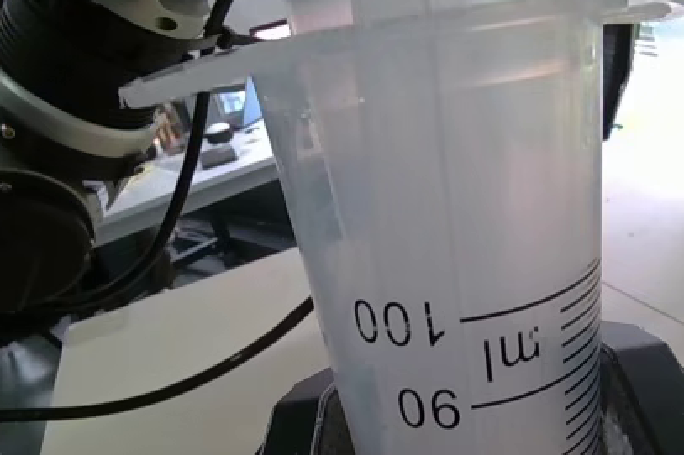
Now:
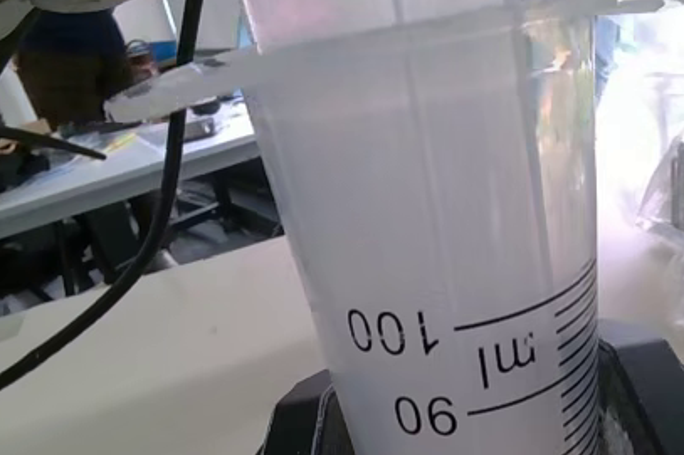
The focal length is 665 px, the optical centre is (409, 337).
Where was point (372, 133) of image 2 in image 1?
moved
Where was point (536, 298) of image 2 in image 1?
moved
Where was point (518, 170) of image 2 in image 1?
moved
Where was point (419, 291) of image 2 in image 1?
moved
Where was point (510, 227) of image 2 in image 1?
moved
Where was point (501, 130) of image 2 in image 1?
moved
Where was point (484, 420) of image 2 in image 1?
moved
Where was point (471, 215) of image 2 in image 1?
moved
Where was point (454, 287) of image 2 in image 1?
moved
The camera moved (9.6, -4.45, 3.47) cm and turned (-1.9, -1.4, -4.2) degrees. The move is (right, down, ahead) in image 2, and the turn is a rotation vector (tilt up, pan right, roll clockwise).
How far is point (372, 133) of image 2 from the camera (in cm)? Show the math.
In image 1: it moved, so can't triangulate
Depth by eye ≈ 6.0 cm
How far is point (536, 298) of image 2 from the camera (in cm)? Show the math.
In image 1: it moved, so can't triangulate
Depth by eye ≈ 6.6 cm
